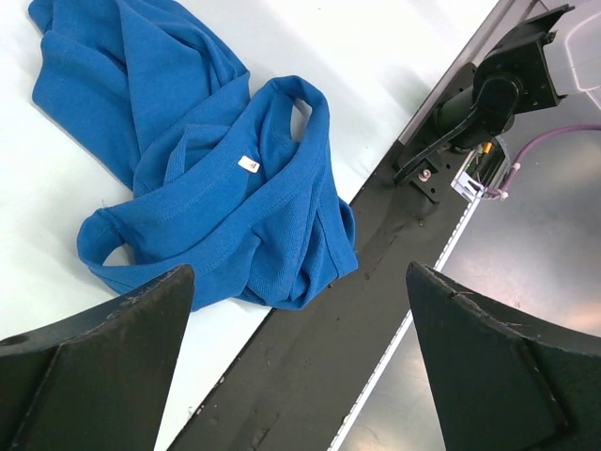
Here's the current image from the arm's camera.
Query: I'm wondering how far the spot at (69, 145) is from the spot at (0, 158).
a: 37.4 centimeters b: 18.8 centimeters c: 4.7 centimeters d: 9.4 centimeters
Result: c
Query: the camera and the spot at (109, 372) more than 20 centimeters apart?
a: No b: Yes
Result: a
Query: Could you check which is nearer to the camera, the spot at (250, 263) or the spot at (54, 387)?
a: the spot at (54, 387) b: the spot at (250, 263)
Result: a
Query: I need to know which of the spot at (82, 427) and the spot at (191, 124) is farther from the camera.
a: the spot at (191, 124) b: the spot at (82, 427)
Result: a
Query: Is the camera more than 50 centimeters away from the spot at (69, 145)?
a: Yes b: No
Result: b
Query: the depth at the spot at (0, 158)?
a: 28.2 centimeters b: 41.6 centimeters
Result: a
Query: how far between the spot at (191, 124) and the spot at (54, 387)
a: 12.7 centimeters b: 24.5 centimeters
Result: b
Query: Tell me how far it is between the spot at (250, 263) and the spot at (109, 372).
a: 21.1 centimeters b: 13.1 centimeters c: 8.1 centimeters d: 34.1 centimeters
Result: a
